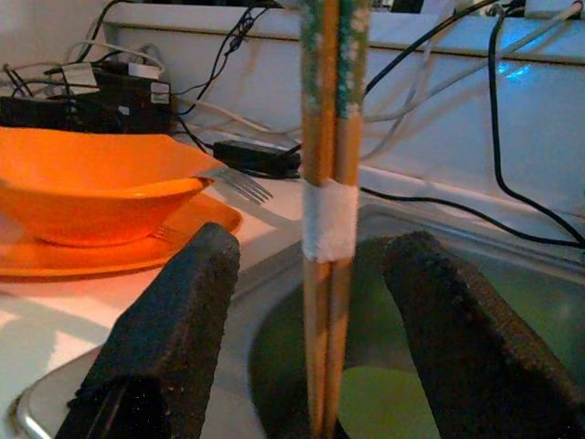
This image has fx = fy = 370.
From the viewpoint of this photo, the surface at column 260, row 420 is 17 cm away.
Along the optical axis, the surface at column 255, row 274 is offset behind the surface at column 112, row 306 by 6 cm.
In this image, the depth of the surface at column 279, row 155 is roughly 55 cm.
